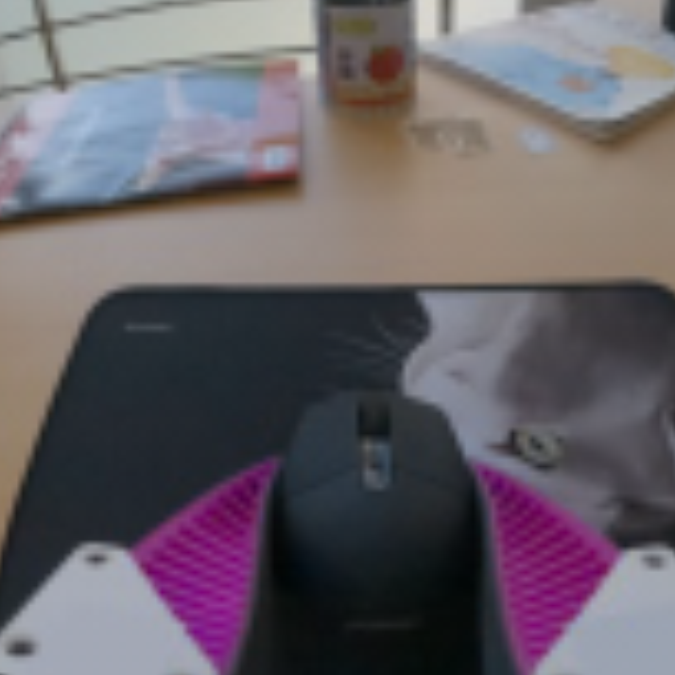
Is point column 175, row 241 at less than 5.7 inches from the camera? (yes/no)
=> No
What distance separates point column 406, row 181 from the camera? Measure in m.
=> About 0.343 meters
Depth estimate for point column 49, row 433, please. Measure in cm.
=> About 23.6 centimeters
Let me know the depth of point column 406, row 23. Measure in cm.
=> About 35.4 centimeters
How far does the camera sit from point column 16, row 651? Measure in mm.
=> About 72 millimeters
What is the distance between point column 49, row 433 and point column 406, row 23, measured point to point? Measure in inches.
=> About 13.2 inches
